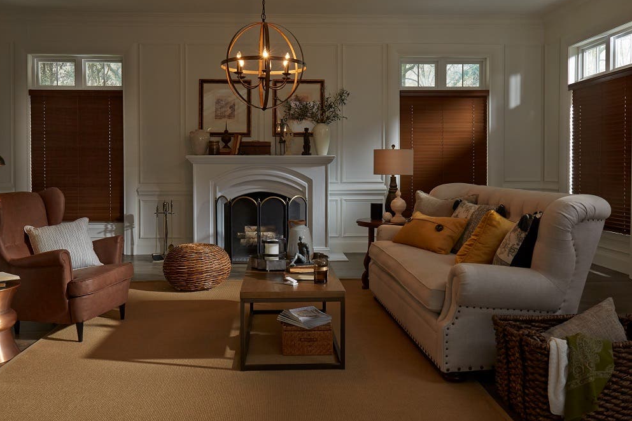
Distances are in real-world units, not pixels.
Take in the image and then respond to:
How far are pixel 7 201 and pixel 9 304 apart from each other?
0.82 metres

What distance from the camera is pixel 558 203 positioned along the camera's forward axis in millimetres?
3000

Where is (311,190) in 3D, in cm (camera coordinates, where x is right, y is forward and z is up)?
(-5, 679, 23)

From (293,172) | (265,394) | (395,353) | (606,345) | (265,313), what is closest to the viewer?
(606,345)

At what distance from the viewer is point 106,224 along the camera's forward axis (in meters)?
7.07

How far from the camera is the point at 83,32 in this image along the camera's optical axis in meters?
6.87

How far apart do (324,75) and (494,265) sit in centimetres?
452

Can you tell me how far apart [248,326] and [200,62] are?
13.6 feet

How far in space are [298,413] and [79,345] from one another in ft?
5.47

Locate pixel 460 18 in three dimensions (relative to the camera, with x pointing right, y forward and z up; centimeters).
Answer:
(176, 709, 235)

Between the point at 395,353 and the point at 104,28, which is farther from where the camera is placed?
the point at 104,28

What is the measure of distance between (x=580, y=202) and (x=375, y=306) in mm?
1950

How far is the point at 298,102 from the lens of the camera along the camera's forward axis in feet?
23.0

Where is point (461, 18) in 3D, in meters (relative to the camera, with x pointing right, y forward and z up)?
(1.77, 7.09, 2.35)

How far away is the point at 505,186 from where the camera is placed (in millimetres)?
7280

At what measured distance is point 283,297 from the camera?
3062 mm

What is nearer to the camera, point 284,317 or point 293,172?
point 284,317

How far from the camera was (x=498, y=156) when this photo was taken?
286 inches

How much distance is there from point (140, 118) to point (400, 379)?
5.11 metres

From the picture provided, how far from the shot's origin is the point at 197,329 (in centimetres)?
387

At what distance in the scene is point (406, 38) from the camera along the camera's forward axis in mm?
7121

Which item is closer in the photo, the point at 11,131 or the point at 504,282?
the point at 504,282

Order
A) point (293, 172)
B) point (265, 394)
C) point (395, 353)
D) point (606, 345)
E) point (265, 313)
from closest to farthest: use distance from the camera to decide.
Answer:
point (606, 345) < point (265, 394) < point (395, 353) < point (265, 313) < point (293, 172)
